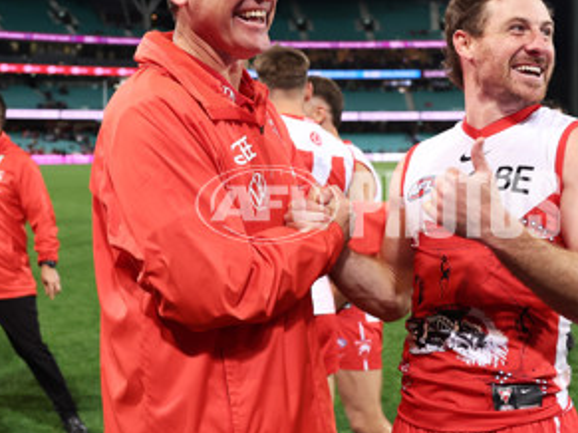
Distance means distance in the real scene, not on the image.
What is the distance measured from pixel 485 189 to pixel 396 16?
244 feet

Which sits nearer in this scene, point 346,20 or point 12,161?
point 12,161

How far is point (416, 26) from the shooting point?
237ft

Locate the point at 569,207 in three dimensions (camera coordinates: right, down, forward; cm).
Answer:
(71, -2, 202)

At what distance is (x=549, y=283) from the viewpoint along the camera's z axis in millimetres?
1747

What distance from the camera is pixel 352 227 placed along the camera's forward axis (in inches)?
80.9

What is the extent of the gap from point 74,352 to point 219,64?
673 cm

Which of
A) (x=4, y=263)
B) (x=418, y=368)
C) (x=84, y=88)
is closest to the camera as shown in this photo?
(x=418, y=368)

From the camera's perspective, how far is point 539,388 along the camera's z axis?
2055 millimetres

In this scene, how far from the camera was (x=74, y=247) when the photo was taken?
1506 centimetres

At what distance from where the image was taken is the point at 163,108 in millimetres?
1802

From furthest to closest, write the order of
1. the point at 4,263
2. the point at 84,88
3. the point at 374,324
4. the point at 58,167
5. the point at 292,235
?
the point at 84,88 > the point at 58,167 > the point at 4,263 > the point at 374,324 > the point at 292,235

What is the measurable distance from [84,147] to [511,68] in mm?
62044

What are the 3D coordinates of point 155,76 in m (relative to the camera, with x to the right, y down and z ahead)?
(-0.30, -0.32, 1.90)

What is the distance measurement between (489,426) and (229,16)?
1.20 m

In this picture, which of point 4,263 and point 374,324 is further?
point 4,263

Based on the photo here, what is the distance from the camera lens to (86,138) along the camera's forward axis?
64596 mm

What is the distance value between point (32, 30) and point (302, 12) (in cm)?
2250

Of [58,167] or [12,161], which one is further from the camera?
[58,167]

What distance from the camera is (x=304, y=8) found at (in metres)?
73.8

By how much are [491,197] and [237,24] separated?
2.49 ft

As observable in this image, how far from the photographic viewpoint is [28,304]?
19.3 feet

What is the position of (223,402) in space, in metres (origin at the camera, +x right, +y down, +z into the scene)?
(-0.14, 0.40, 1.81)
